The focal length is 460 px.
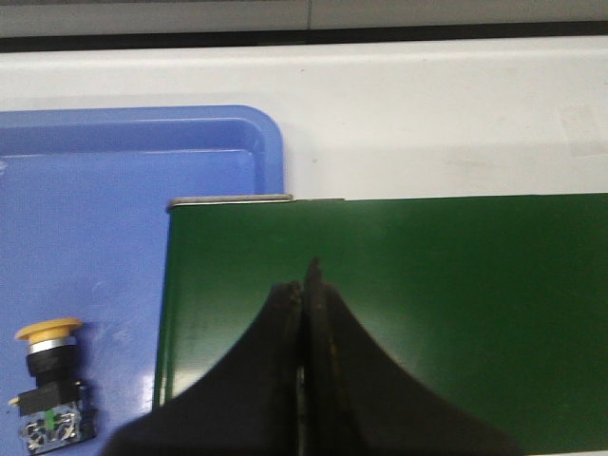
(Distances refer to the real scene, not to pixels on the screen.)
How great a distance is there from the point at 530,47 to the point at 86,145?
15.50 inches

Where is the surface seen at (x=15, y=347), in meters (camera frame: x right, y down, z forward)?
(-0.199, 0.097, 0.324)

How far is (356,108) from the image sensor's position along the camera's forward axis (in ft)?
1.319

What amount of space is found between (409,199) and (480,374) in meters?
0.108

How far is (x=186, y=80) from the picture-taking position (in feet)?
1.353

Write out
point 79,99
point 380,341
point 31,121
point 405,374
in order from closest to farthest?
point 405,374, point 380,341, point 31,121, point 79,99

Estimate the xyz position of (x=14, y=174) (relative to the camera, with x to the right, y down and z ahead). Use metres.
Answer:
(-0.229, -0.026, 0.371)

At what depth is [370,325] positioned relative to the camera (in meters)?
0.268

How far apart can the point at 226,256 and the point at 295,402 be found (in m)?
0.208

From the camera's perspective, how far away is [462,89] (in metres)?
0.410

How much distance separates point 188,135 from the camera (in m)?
0.370

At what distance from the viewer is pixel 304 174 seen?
0.375 m

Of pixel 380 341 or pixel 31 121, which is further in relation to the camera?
pixel 31 121

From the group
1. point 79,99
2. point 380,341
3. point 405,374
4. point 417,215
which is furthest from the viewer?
point 79,99

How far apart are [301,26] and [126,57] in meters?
0.159

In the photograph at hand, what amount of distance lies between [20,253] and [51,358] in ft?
0.318

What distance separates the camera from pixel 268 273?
0.278 metres

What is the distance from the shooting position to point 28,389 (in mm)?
315

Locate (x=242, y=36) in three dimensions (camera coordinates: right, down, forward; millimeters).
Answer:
(-57, -157, 431)

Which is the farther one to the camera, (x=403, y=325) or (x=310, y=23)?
(x=310, y=23)

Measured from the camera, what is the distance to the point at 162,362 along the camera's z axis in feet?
0.845

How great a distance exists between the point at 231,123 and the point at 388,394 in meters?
0.317

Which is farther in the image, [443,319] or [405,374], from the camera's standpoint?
[443,319]
